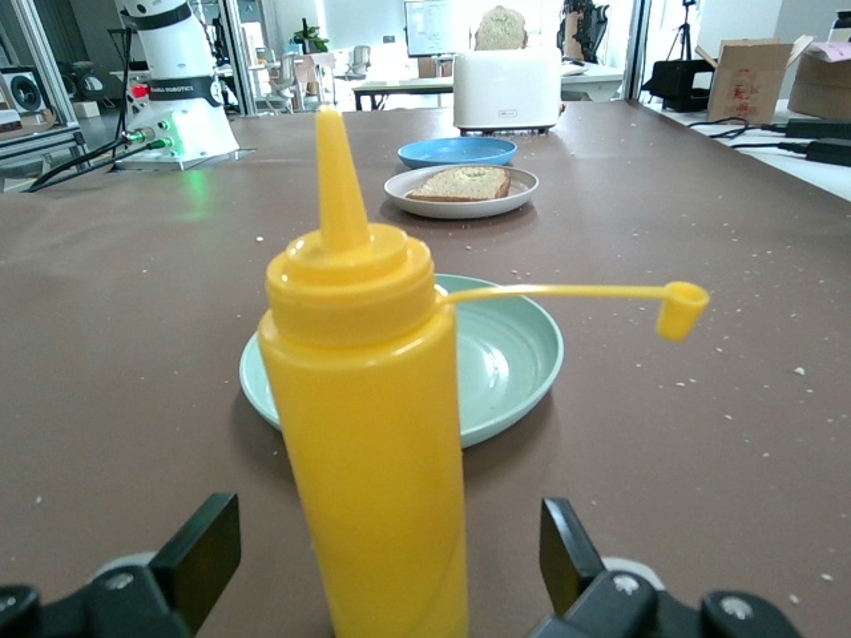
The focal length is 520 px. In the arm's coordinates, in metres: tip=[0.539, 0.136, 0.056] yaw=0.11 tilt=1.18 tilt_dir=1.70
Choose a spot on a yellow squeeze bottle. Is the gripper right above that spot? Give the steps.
Yellow squeeze bottle: pixel (355, 331)
Spot straight below the gripper: (395, 508)
Gap right in the picture ≈ 0.000 m
Gap up in the picture ≈ -0.024 m (as if seen from straight overhead; perspective puts the point's pixel above the landing spot)
Picture right, in the arm's axes = (cos(yaw), sin(yaw)) = (cos(0.11), sin(0.11)) = (0.994, 0.110)
Picture up, in the arm's axes = (-sin(yaw), cos(yaw)) = (-0.110, 0.994)
Move = gap right × picture right + gap up × picture up = 0.000 × (0.994, 0.110) + (-0.024) × (-0.110, 0.994) = (0.003, -0.024) m
Target = tip + move = (0.539, 0.136) + (0.003, -0.024) = (0.542, 0.112) m
Distance to move = √(0.003² + (-0.024)²) = 0.024 m
Lined up (within 0.02 m)? 0.024 ≥ 0.02, so no
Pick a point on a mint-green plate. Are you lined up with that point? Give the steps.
Mint-green plate: pixel (509, 339)
Spot straight below the gripper: (395, 508)
Gap right in the picture ≈ 0.064 m
Gap up in the picture ≈ 0.183 m
Picture right, in the arm's axes = (cos(yaw), sin(yaw)) = (cos(0.11), sin(0.11)) = (0.994, 0.110)
Picture up, in the arm's axes = (-sin(yaw), cos(yaw)) = (-0.110, 0.994)
Move = gap right × picture right + gap up × picture up = 0.064 × (0.994, 0.110) + 0.183 × (-0.110, 0.994) = (0.043, 0.189) m
Target = tip + move = (0.539, 0.136) + (0.043, 0.189) = (0.582, 0.325) m
Distance to move = √(0.043² + 0.189²) = 0.194 m
Lined up (within 0.02 m)? 0.194 ≥ 0.02, so no
